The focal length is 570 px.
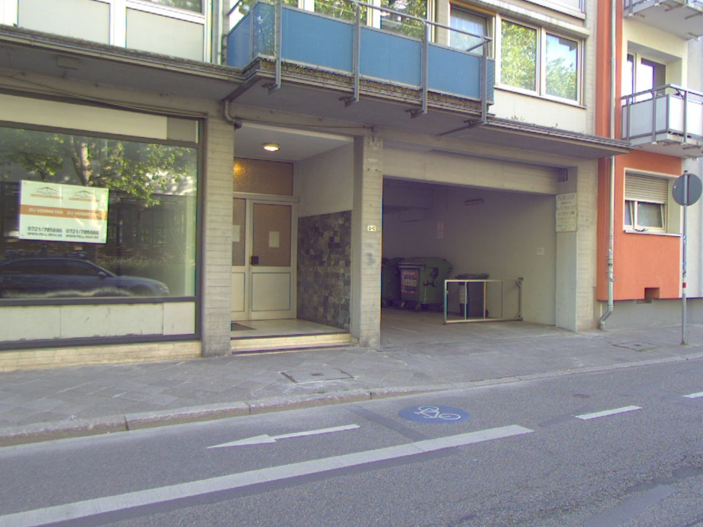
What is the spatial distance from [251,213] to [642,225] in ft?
29.9

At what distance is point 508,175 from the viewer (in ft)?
38.7

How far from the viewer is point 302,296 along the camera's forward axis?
11.3m

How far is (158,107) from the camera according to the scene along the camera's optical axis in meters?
7.87

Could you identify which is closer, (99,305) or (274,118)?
(99,305)

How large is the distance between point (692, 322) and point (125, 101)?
12.9 metres

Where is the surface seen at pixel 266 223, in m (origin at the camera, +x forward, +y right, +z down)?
(11.30, -1.68, -0.75)

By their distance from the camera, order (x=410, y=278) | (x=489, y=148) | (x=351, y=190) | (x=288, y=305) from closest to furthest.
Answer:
(x=351, y=190)
(x=489, y=148)
(x=288, y=305)
(x=410, y=278)

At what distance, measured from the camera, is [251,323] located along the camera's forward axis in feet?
36.3

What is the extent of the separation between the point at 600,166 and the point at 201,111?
27.8ft

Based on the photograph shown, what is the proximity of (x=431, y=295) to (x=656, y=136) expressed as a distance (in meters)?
6.49

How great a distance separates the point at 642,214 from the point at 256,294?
31.0ft

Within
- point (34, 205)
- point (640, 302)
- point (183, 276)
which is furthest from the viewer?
point (640, 302)

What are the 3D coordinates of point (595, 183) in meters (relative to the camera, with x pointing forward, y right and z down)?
(12.28, 5.26, -1.66)

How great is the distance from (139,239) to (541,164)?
878 cm

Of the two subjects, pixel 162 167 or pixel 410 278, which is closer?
pixel 162 167

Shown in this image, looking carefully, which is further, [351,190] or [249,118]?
[351,190]

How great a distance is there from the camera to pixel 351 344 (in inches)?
367

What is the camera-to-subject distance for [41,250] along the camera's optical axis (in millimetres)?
19529

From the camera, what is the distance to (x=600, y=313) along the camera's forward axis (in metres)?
12.2

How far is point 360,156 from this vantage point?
9.42 m

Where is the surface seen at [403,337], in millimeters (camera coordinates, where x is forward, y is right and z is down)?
(9984, 894, 1240)

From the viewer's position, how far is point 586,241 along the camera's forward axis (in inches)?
481
